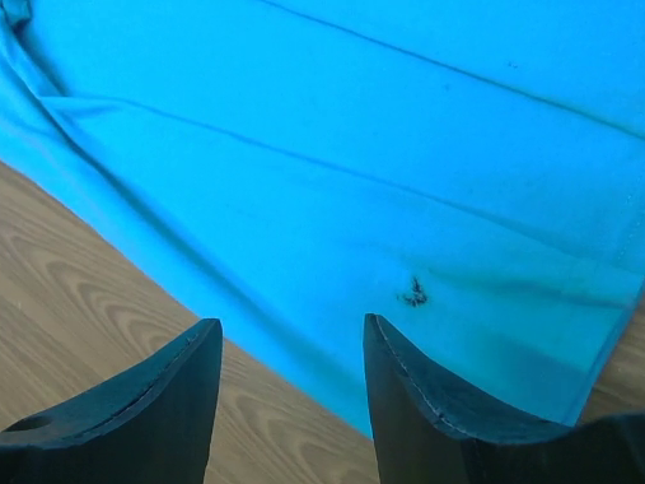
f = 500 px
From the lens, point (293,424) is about 234 millimetres away.
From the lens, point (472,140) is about 191 millimetres away.
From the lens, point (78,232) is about 311 millimetres away.
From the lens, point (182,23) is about 262 millimetres away.
